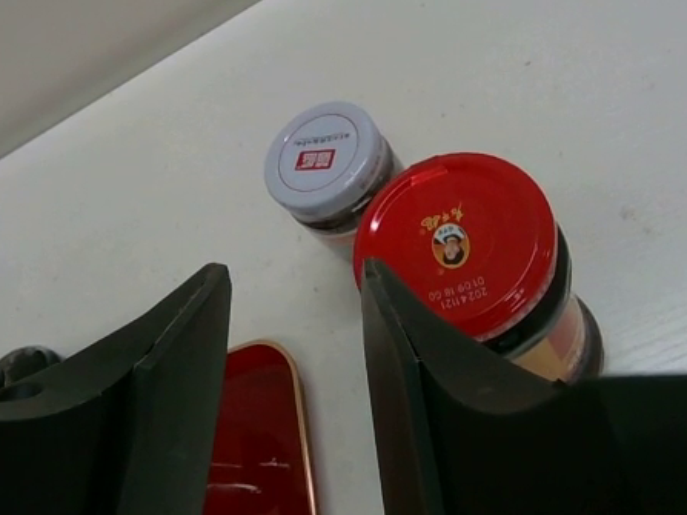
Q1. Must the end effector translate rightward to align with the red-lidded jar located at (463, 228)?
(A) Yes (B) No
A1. A

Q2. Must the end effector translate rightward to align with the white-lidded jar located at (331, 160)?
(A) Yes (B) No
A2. A

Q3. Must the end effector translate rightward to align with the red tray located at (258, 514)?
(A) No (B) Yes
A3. A

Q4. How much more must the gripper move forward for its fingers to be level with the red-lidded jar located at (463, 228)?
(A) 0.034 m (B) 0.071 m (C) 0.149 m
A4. A

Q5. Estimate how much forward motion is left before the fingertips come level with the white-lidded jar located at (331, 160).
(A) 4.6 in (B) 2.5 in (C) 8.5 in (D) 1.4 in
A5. A

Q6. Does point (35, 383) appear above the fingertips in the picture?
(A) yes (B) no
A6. B

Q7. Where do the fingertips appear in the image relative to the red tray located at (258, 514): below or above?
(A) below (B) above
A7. B

